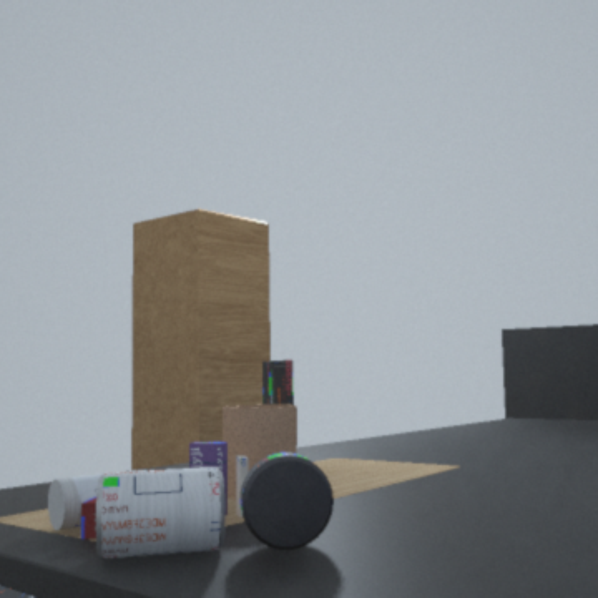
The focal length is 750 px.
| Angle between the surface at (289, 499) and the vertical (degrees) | 0 |
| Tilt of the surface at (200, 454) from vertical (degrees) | 0 |
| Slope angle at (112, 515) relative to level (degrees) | 82 |
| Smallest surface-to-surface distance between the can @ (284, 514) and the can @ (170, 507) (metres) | 0.016 |
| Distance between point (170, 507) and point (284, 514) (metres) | 0.103 |
